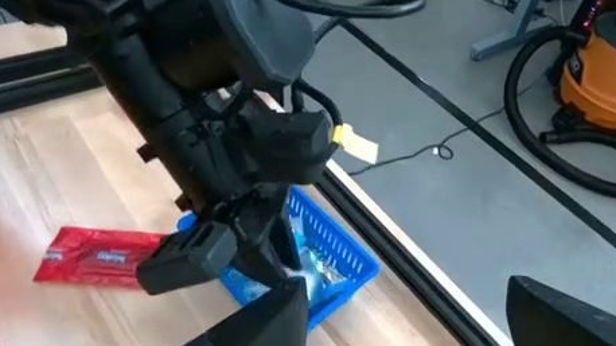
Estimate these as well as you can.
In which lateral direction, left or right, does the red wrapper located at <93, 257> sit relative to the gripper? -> left
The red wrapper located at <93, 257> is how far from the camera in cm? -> 41.2
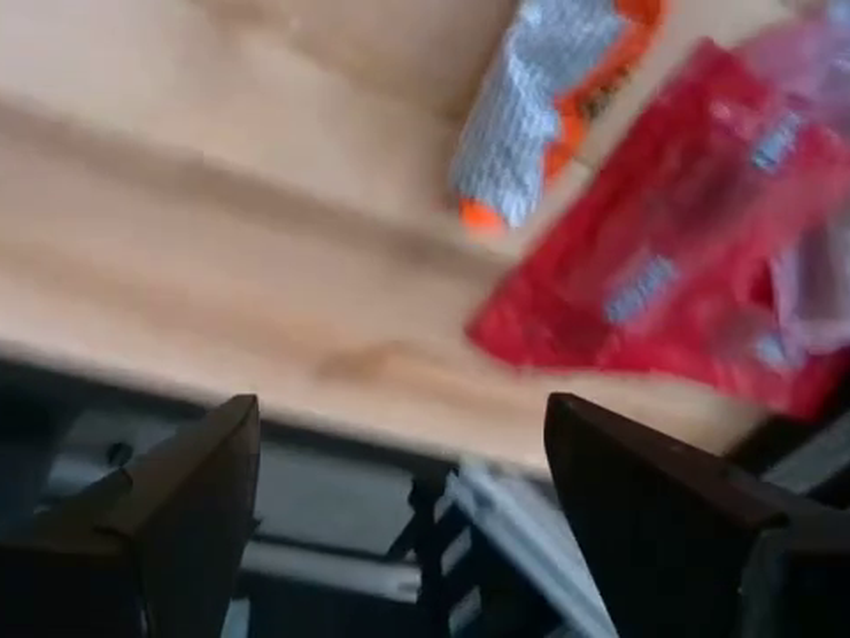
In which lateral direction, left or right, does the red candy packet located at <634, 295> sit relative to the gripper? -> right
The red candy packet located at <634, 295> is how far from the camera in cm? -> 17.8
